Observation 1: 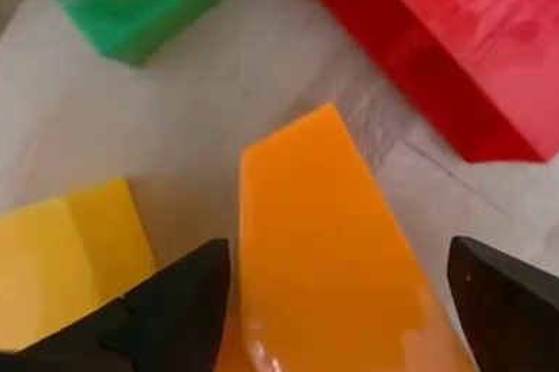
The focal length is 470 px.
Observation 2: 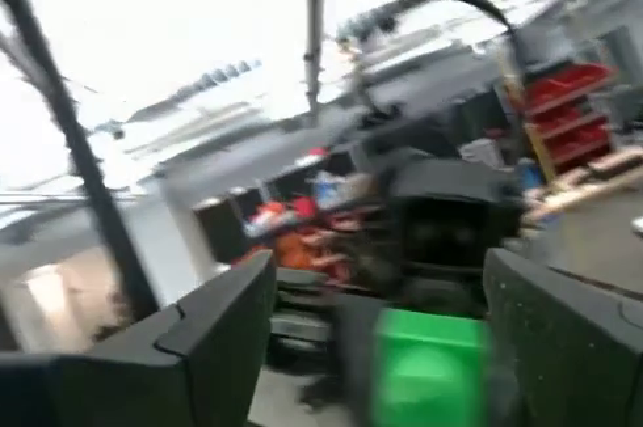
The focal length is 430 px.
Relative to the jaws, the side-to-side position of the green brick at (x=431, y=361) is 1.8cm right.
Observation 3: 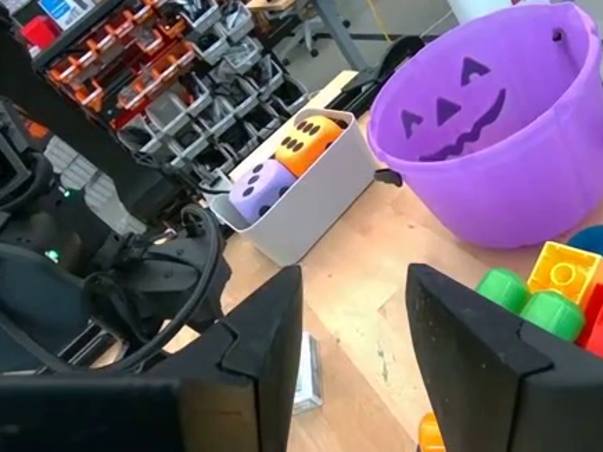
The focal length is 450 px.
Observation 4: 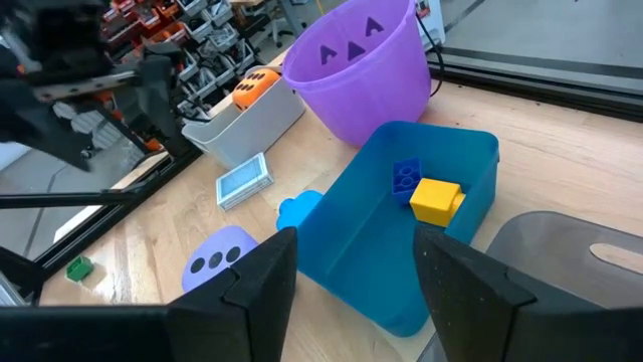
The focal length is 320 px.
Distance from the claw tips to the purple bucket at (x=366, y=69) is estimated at 26.1cm.
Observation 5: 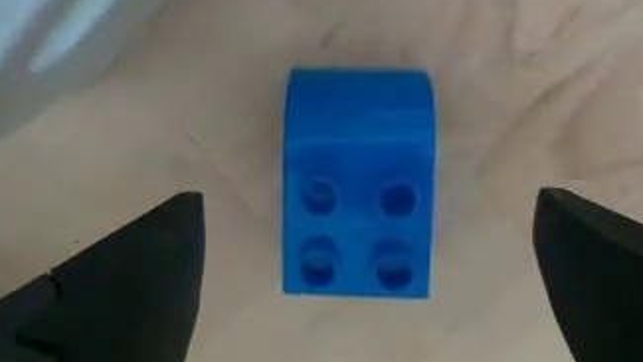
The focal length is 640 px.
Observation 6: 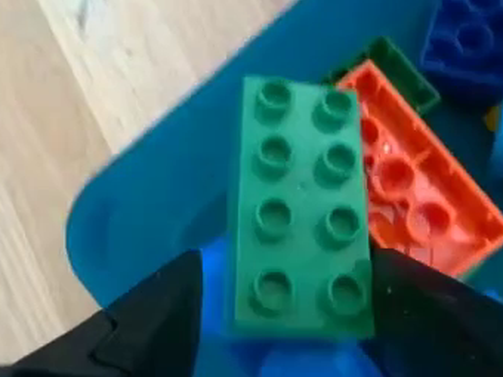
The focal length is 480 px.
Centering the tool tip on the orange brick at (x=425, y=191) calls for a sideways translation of 4.2cm right.
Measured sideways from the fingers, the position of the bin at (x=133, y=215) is 4.3cm left.
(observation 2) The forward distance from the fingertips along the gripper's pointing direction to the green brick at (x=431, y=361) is 0.8cm.
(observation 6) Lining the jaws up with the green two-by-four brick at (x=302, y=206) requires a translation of 0.4cm right and 1.2cm up.
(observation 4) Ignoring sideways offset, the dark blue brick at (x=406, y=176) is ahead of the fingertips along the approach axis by 23.2cm.
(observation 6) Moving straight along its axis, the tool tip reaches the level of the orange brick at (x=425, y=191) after 3.1cm.
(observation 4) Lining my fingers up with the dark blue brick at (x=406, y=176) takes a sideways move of 7.8cm right.
